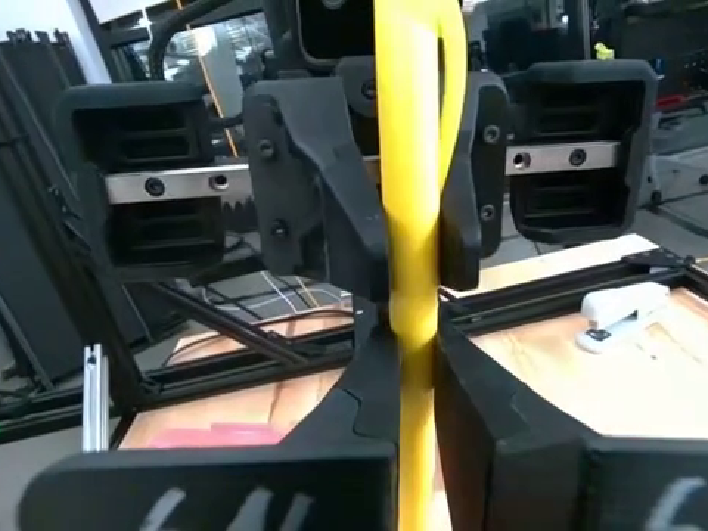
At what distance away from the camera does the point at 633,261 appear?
64.4 cm

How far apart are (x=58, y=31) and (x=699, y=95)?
3.551 metres

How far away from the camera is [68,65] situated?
9.840ft

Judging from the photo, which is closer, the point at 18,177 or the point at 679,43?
the point at 18,177

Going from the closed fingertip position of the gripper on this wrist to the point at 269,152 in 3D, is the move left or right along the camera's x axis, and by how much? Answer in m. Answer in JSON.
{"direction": "left", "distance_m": 0.041}

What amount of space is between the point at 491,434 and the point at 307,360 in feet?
1.859

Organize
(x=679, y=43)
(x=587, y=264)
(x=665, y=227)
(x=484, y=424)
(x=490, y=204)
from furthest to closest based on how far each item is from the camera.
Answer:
(x=665, y=227) > (x=679, y=43) > (x=587, y=264) > (x=490, y=204) > (x=484, y=424)

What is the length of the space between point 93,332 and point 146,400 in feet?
0.364

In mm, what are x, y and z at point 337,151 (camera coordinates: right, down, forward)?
(-5, -32, 135)

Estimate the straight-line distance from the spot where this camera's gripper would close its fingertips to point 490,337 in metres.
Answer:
0.523

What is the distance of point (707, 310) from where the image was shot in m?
0.541

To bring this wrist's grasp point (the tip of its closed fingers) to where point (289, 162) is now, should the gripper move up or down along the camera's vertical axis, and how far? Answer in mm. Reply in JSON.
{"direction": "up", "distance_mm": 50}

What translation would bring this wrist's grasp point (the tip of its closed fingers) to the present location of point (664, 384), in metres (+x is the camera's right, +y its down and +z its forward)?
(0.290, 0.098, 0.346)

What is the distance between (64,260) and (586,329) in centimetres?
61.2

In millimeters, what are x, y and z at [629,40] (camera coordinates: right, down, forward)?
(1170, -957, 1971)

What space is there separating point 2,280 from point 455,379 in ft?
9.937

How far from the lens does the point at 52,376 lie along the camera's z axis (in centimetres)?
265.1

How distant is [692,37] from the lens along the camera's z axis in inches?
76.37

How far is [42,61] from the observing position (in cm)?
282.1

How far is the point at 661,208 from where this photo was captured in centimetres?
301.0

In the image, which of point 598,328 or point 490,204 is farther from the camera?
point 598,328

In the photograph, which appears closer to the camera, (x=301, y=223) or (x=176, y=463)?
(x=176, y=463)

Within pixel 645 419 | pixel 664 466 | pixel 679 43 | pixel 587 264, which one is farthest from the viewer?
pixel 679 43

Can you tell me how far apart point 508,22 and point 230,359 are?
3342mm

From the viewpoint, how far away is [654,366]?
48.1 cm

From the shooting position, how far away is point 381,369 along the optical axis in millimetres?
82

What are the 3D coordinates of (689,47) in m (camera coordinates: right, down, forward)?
(1.425, -0.925, 1.956)
